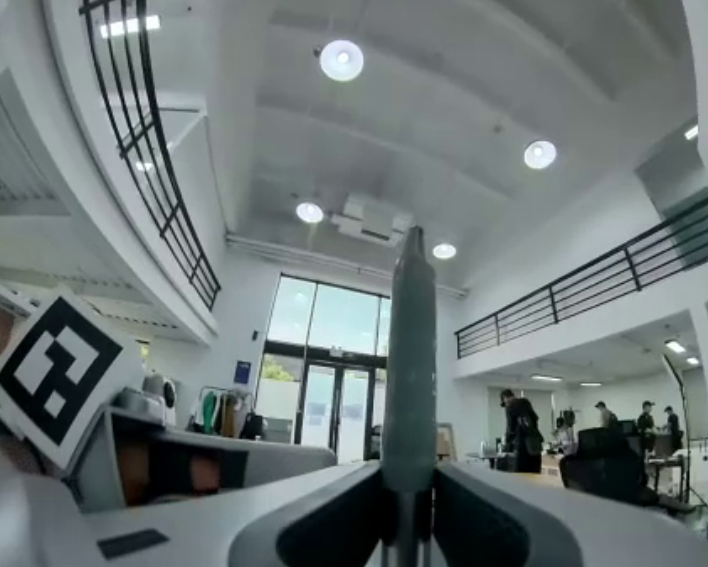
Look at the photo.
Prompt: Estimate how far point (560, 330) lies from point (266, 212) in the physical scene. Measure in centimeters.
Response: 723.4 cm or so.

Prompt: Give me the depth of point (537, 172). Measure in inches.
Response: Somewhere near 177.7 in.

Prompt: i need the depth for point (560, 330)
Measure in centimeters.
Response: Maybe 334.3 cm.

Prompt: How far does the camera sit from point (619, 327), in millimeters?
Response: Close to 2313 mm.

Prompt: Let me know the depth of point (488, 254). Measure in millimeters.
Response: Roughly 6126 mm from the viewpoint.

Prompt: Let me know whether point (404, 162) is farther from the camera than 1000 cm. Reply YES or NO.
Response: NO

